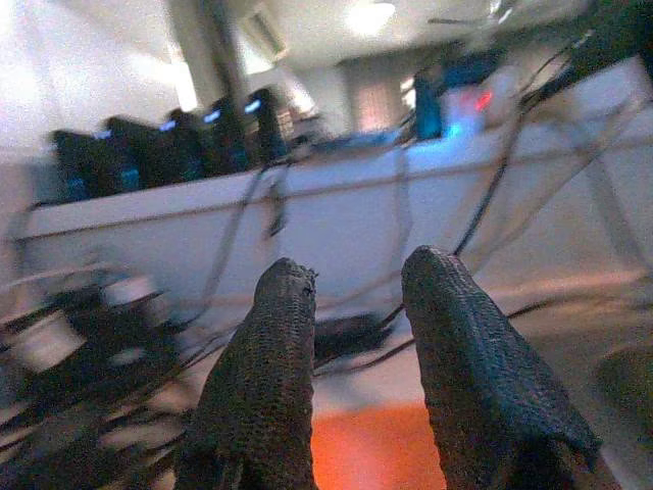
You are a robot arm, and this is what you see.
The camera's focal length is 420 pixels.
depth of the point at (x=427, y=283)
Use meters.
0.085 m.
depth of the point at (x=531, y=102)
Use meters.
0.465 m.
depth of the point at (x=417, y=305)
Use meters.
0.087 m.
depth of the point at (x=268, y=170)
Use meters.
0.511 m.
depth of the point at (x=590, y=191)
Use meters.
0.477 m.
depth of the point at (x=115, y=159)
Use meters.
0.609 m.
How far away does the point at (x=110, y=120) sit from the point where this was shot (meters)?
0.592 m.
